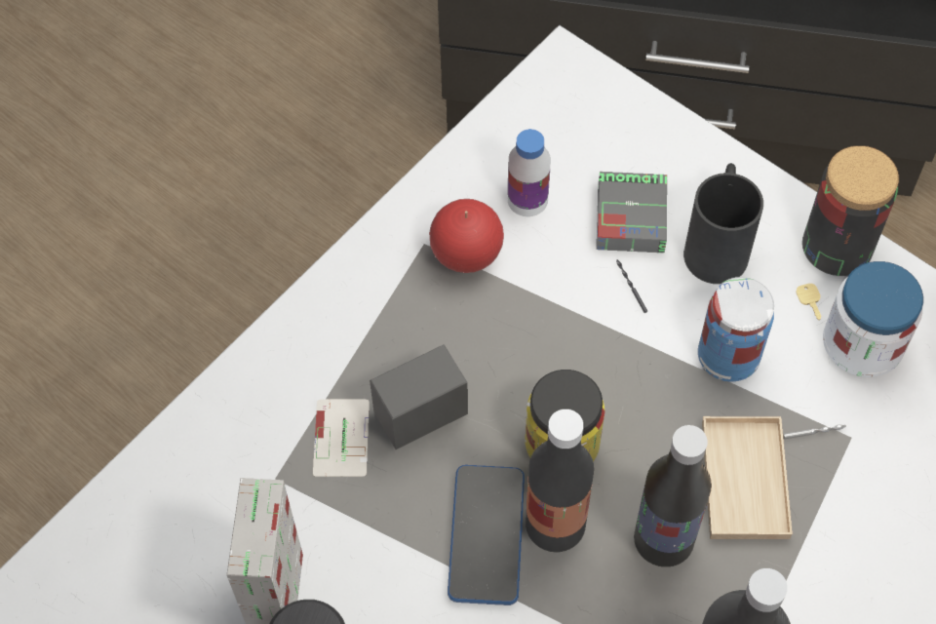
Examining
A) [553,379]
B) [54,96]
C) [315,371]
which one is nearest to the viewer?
[553,379]

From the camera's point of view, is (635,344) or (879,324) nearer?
(879,324)

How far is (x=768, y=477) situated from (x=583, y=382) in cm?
22.0

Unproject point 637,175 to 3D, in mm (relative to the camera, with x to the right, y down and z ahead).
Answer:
(185, -150, 1808)

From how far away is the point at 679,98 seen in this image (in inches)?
107.42

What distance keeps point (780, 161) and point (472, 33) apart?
61.9cm

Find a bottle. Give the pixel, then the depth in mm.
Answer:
(559, 486), 1494 mm

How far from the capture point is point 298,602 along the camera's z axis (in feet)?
4.887

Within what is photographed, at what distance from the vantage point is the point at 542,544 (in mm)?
1616

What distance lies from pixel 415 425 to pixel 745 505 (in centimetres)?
33.8

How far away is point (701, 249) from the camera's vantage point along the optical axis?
172.7 cm

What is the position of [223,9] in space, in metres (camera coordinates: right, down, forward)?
(-0.467, -0.579, 3.157)

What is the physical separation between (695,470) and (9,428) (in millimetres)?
1600

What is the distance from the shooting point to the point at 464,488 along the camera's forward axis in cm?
164.9

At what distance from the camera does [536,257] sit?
1.789 m

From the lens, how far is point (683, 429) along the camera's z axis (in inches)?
56.47

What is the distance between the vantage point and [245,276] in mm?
2870

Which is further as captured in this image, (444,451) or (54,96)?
(54,96)
